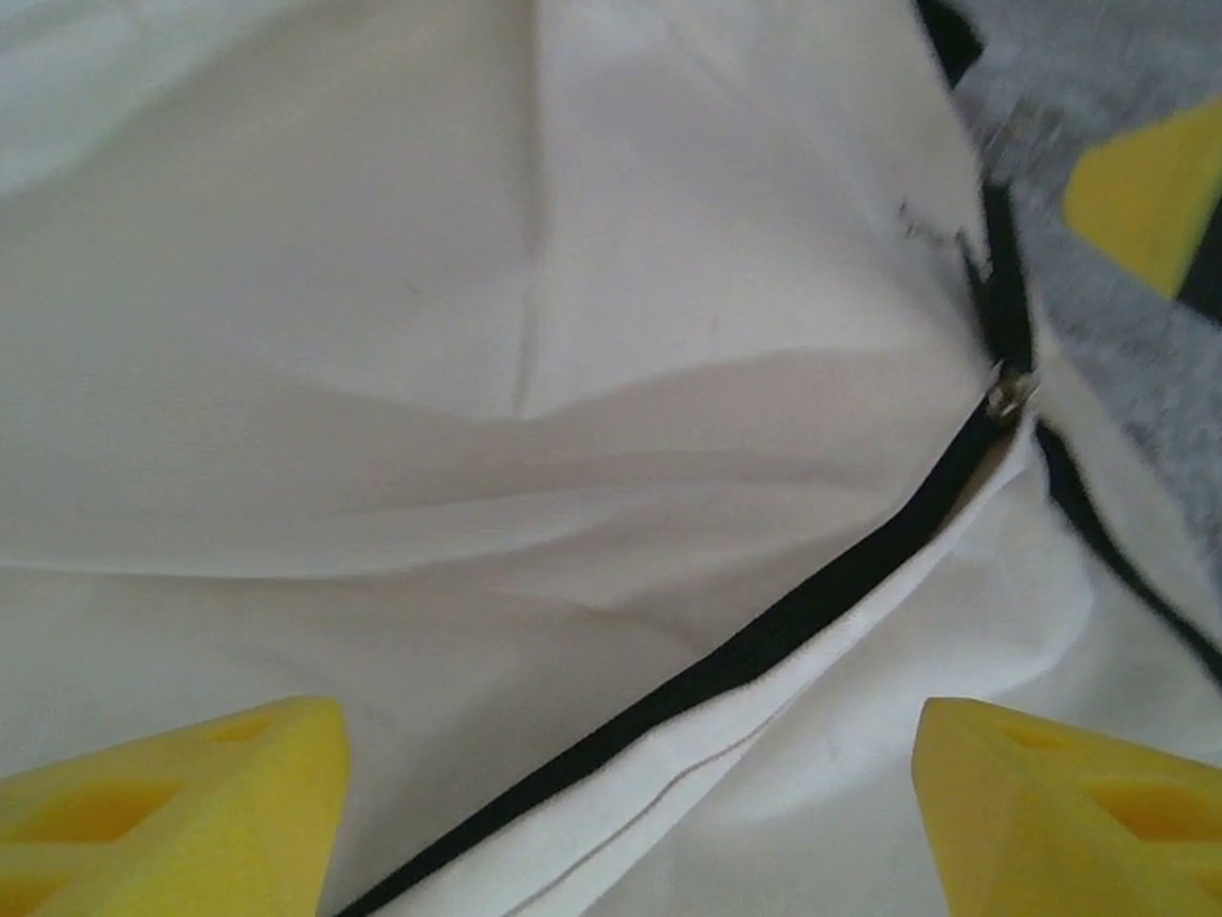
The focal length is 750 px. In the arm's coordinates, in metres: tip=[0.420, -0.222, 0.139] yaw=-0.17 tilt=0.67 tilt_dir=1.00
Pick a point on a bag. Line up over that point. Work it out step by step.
Bag: at (524, 381)
Spot straight below the gripper: (526, 669)
Error right in the image ≈ -0.001 m
Error up in the image ≈ 0.068 m
Image right, in the arm's axes = (cos(yaw), sin(yaw)) = (cos(-0.17), sin(-0.17)) = (0.986, -0.169)
Image up, in the arm's axes = (-sin(yaw), cos(yaw)) = (0.169, 0.986)
Move = error right · image right + error up · image up = -0.001 · (0.986, -0.169) + 0.068 · (0.169, 0.986) = (0.011, 0.067) m
New position = tip + move = (0.420, -0.222) + (0.011, 0.067) = (0.431, -0.155) m
Distance to move = √(0.011² + 0.067²) = 0.068 m
Lined up to begin with (within 0.02 m)? 0.068 ≥ 0.02, so no
